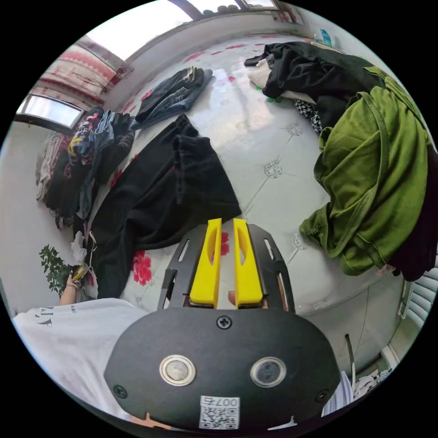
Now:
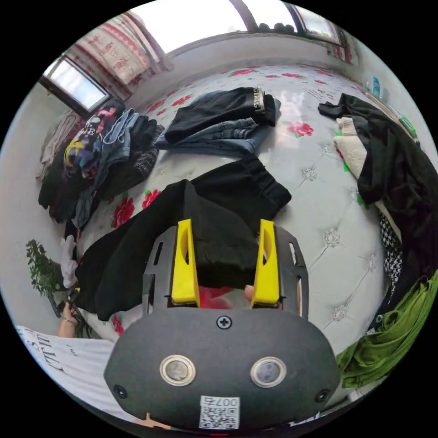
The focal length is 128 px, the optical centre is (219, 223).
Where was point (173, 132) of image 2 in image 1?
[140, 115]
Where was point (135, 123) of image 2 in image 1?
[114, 118]
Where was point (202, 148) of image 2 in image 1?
[160, 117]
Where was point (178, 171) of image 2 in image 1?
[147, 138]
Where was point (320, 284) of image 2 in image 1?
[242, 153]
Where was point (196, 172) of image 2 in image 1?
[156, 134]
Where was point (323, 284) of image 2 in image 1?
[245, 152]
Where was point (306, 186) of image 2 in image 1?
[223, 108]
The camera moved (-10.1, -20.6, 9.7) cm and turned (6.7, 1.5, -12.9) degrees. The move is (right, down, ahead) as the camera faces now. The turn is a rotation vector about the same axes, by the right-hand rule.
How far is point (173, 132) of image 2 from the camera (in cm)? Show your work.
In image 1: (140, 115)
Lens distortion: too large to triangulate
Estimated depth ≈ 30.5 cm
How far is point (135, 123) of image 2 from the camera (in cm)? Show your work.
In image 1: (114, 118)
Lens distortion: too large to triangulate
Estimated depth ≈ 31.3 cm
